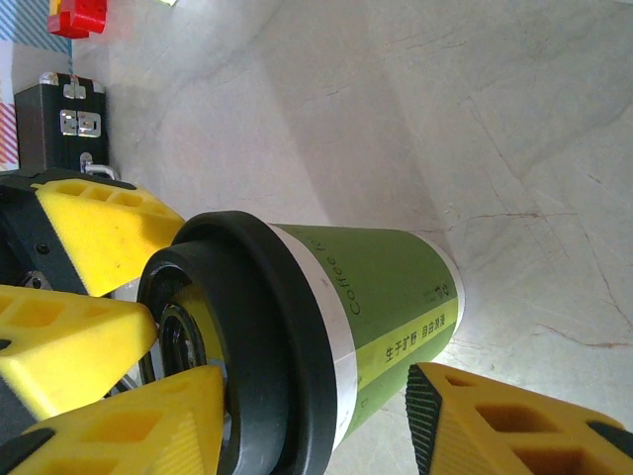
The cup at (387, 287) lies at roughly 0.124 m from the camera.
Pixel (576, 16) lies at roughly 0.140 m from the camera.
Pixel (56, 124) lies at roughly 0.431 m from the camera.
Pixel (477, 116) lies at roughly 0.167 m from the camera.
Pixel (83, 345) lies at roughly 0.106 m from the camera.
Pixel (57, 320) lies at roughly 0.108 m from the camera.
